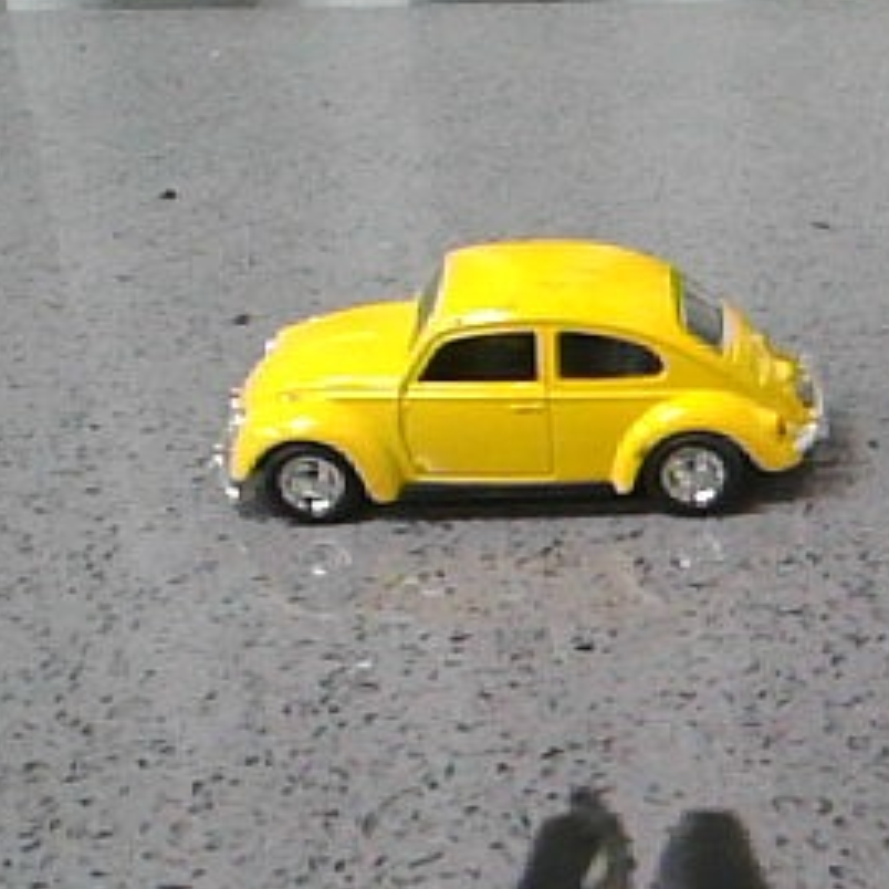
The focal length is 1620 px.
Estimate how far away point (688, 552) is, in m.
0.283
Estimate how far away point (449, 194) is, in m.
0.442
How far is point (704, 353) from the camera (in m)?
0.285
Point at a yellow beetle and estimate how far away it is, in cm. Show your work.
Pixel: (545, 363)
Edges: (245, 385), (808, 371)
Size in the image = sqrt((808 - 245)^2 + (385 - 371)^2) = 563 px
Real size: about 10.4 cm
Distance from the camera = focal length * real size / size in the image = 1620 * 10.4 / 563 = 29.9 cm
